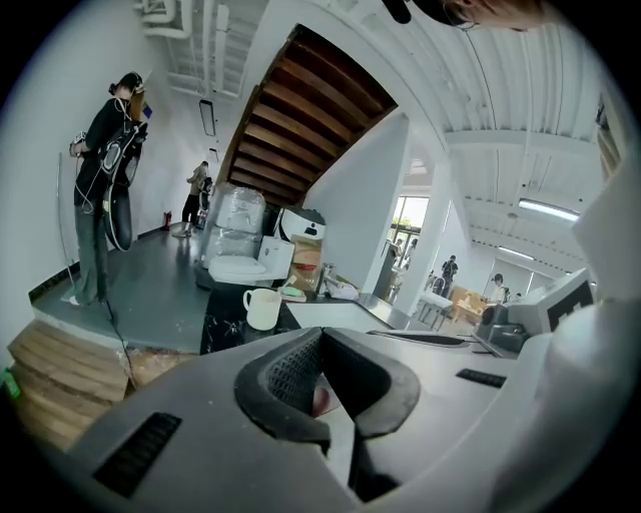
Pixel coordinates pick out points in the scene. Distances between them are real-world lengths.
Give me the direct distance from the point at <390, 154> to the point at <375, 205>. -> 60 cm
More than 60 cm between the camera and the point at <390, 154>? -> Yes
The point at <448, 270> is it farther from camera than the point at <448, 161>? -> Yes
